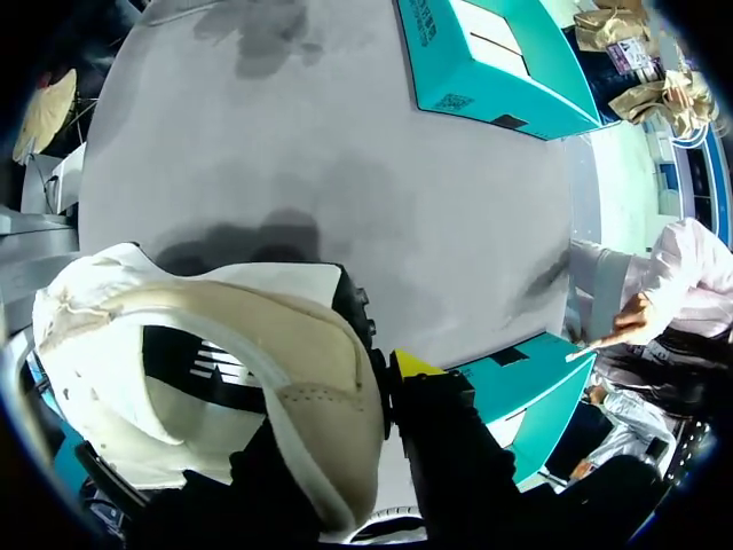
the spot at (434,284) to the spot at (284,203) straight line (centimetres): 22.4
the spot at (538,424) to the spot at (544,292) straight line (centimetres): 33.1
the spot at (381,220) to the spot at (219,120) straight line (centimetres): 26.3
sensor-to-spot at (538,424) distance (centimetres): 37.7
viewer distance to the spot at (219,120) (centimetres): 23.4
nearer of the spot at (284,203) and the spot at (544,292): spot at (284,203)
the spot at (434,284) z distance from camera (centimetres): 32.9
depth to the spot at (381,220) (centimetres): 30.1
